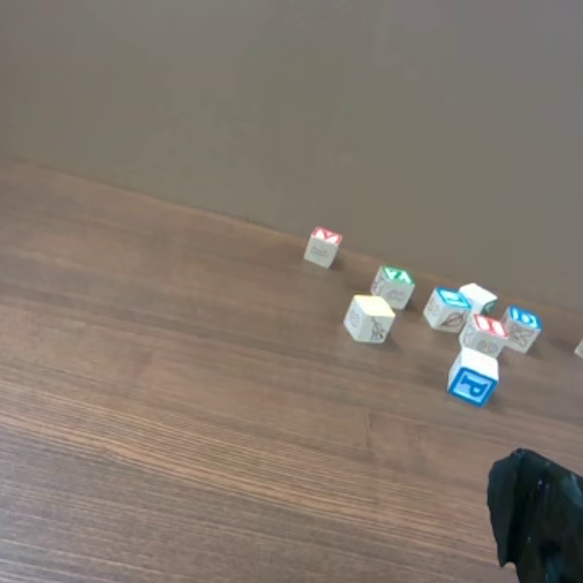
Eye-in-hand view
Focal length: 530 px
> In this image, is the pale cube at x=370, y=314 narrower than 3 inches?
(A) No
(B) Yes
(B)
